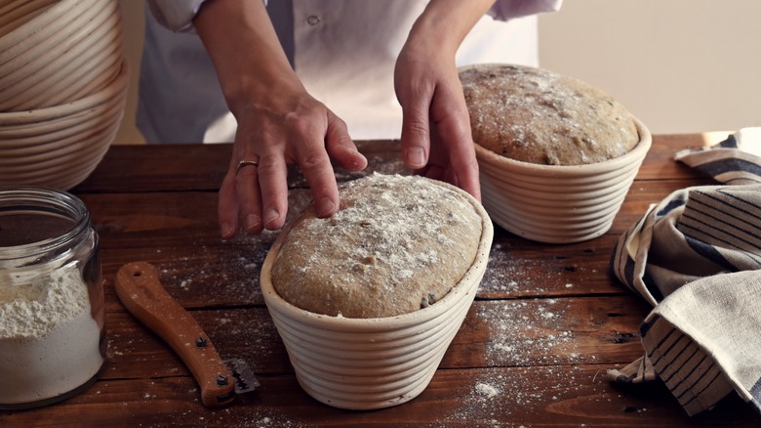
Prompt: What's the camera's distance to the wooden handle tool?
Response: 0.948m

Prompt: Tell me how far into the scene the floured dough ball at column 380, row 248 sits, measured from the camera.
Response: 0.901m

Prompt: What's the depth of pixel column 697, row 223 in this frame?
Response: 1.005m

Prompt: Depth reading at pixel column 743, row 323?
Response: 0.904m

Prompt: Kindly provide the distance between the wooden handle tool at column 176, row 330 and pixel column 260, row 152.
Response: 0.155m

Prompt: how far away is pixel column 330, row 235 from the camera in this shot
Response: 0.918m

Prompt: Any idea how far pixel column 697, row 223 is from the floured dough ball at column 380, row 248?
Response: 0.278m

